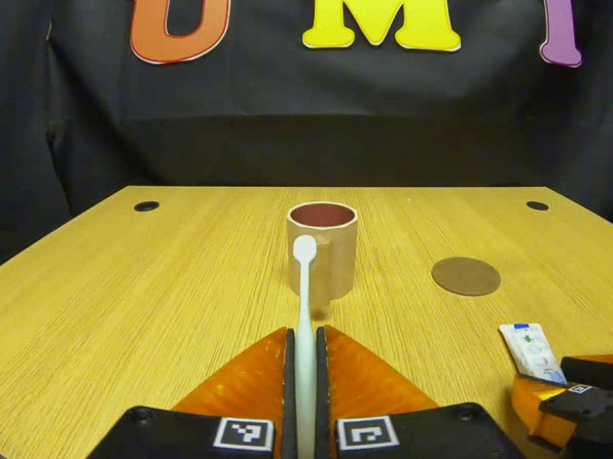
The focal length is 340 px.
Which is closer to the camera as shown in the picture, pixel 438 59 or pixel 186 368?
pixel 186 368

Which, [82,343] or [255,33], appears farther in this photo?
[255,33]

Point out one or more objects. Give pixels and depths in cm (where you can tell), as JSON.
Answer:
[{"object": "round brown coaster", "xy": [466, 274], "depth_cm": 37.2}, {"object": "pale toothbrush", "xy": [303, 282]}]

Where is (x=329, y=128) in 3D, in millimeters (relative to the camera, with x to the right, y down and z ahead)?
(46, -225, 618)

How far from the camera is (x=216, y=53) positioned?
571 millimetres

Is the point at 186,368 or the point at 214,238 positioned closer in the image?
the point at 186,368

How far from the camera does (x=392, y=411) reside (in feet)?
0.275

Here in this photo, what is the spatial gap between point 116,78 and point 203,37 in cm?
23.1

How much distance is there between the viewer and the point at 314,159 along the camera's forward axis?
65.6cm

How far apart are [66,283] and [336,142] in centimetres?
55.3

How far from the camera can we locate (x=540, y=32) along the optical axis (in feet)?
1.505

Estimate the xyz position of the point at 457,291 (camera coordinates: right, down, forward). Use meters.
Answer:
(0.172, 0.084, 0.345)

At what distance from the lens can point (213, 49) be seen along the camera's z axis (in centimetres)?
56.8

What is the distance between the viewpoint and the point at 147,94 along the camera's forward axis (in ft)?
1.975

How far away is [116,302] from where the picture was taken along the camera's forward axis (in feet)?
1.053

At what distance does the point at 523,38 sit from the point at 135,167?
96.2cm

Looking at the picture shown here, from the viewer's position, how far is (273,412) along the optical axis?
0.086 m

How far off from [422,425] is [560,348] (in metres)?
0.286
